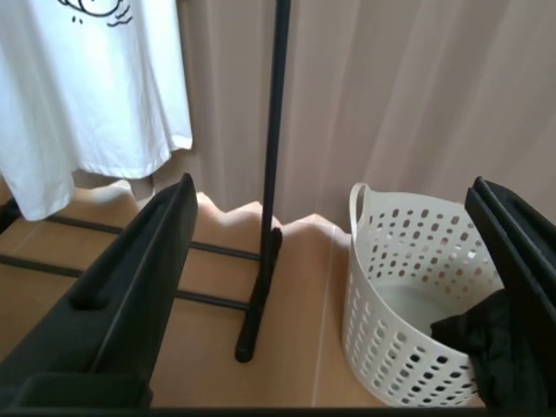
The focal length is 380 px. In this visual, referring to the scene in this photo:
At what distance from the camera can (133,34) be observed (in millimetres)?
691

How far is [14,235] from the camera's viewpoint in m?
1.097

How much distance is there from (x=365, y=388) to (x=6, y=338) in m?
0.808

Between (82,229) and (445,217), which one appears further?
(82,229)

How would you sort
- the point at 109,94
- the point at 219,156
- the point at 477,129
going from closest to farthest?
the point at 109,94 → the point at 477,129 → the point at 219,156

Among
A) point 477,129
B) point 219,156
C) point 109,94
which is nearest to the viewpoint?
point 109,94

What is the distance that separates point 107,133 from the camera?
751mm

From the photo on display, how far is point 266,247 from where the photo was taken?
0.904 meters

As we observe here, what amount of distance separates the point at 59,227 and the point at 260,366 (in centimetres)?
71.6

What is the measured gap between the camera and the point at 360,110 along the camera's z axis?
90.8 cm

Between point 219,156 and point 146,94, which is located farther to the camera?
point 219,156

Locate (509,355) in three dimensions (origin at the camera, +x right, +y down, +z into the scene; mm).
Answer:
(340, 216, 528)

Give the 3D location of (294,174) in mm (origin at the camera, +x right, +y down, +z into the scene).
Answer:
(49, -93, 1035)

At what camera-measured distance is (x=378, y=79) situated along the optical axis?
843 millimetres

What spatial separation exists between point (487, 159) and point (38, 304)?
115.5cm

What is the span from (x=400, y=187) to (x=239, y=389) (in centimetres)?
65.7

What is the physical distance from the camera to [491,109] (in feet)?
2.696

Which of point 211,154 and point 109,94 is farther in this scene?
point 211,154

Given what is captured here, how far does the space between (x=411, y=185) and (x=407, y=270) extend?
0.232 meters

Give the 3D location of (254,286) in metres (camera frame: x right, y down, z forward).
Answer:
(-0.060, 0.209, 1.017)

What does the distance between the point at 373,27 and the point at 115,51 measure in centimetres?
50.7

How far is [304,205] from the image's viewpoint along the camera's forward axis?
1.146 m

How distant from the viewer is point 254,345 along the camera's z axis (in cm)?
87.4
